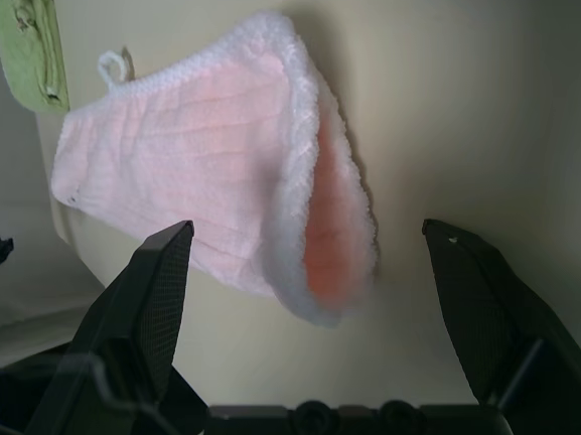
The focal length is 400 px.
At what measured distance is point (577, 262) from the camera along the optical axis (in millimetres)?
101

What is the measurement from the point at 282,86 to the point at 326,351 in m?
0.117

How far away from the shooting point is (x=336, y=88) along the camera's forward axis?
0.144m

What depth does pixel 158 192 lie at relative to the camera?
279 mm

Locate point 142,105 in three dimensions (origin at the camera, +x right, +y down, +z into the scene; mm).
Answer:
(-103, -78, 270)

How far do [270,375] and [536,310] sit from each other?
0.564ft

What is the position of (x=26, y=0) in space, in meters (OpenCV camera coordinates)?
(-0.319, -0.263, 0.460)

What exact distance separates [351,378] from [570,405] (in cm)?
11.2

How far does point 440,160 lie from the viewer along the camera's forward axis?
0.122 m

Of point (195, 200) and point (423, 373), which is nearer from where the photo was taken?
point (423, 373)

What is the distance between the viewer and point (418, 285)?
0.449ft

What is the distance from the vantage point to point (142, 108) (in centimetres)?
27.1

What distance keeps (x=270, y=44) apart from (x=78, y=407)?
0.128 m

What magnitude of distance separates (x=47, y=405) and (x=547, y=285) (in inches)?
4.63

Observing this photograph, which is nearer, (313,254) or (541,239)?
(541,239)

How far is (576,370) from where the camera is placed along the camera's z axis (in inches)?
2.79

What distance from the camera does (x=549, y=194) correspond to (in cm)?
10.2

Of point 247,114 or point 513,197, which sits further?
point 247,114

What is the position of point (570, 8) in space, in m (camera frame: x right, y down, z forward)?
(0.062, -0.046, 0.089)

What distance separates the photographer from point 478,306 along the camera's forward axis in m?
0.095

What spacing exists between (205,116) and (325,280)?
108mm

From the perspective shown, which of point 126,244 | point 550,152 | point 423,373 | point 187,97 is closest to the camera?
point 550,152

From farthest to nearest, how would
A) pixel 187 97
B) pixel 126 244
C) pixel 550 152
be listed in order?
pixel 126 244 → pixel 187 97 → pixel 550 152
